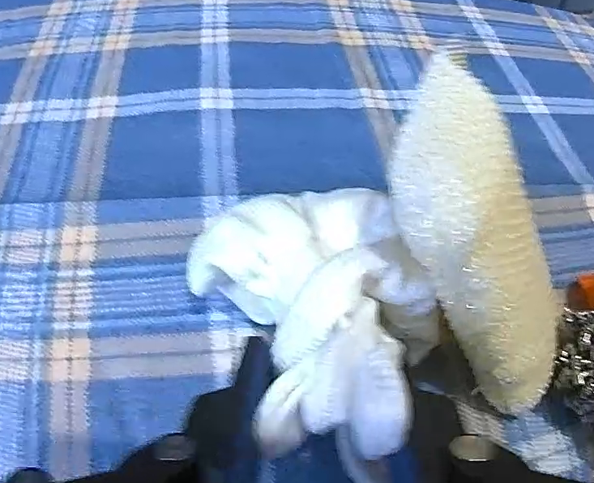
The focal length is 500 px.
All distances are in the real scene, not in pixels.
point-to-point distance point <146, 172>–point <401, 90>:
0.115 m
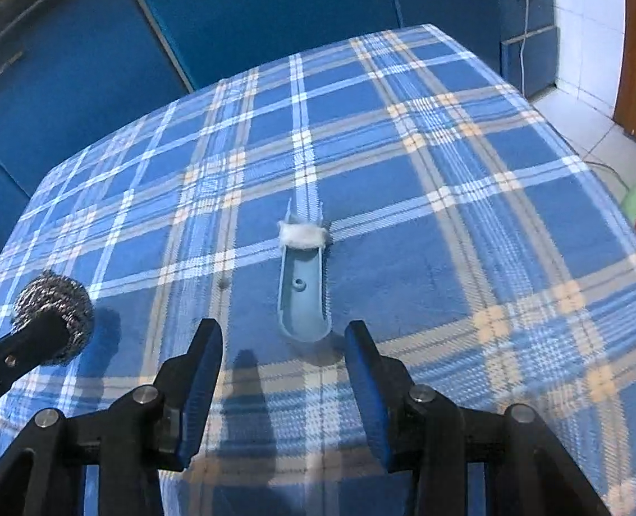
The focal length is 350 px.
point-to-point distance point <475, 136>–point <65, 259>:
0.314 m
